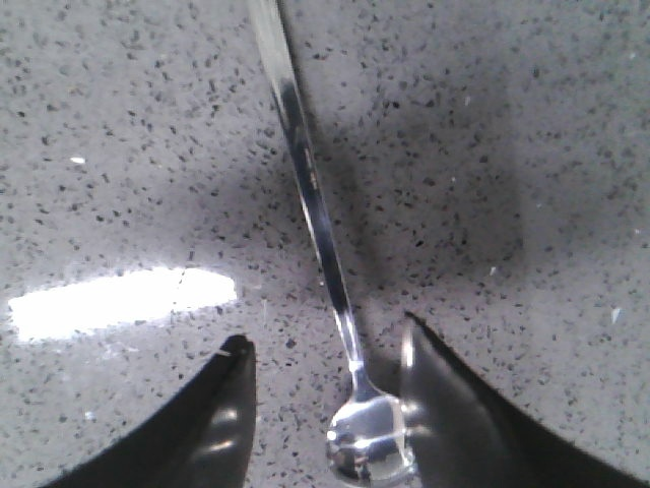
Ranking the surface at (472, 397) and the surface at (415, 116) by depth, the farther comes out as the surface at (415, 116).
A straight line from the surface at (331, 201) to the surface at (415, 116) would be 0.04 metres long.
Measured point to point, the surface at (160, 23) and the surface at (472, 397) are 0.14 metres apart.
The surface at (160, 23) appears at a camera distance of 0.15 metres.
